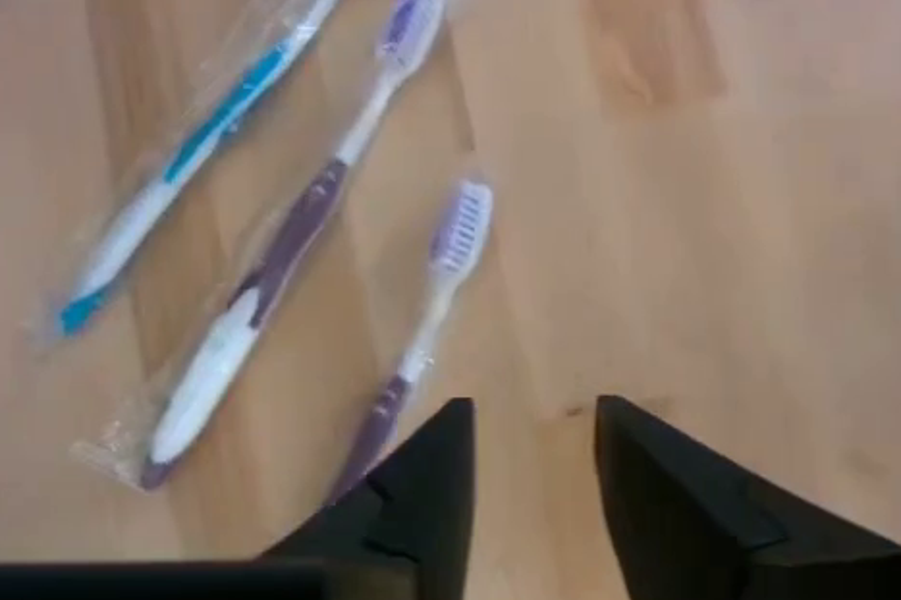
Prompt: Does the blue-bristled toothbrush seen at (458, 244) lie left or right of the jaws?
Response: Left

Prompt: How far away along the pointing direction is the blue-bristled toothbrush seen at (458, 244) from the gripper fingertips?
Response: 9.2 centimeters

Prompt: For the tool to point directly at the blue-bristled toothbrush seen at (458, 244), does it move up or down in the camera picture?
Response: Up

